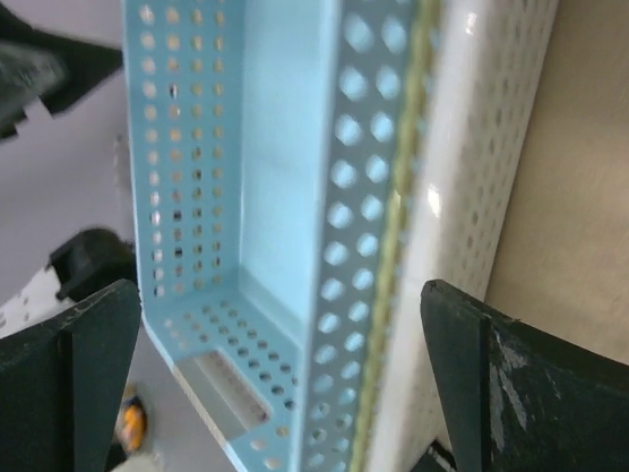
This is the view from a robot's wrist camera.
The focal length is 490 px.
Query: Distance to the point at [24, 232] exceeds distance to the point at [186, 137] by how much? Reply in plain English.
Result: Measured from the camera, the point at [24, 232] sits behind the point at [186, 137] by 0.368 metres.
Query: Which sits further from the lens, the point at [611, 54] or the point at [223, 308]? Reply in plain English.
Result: Of the pair the point at [223, 308] and the point at [611, 54], the one farther out is the point at [223, 308].
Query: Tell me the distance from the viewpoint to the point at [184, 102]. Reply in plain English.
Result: The z-distance from the camera to the point at [184, 102] is 0.349 metres.
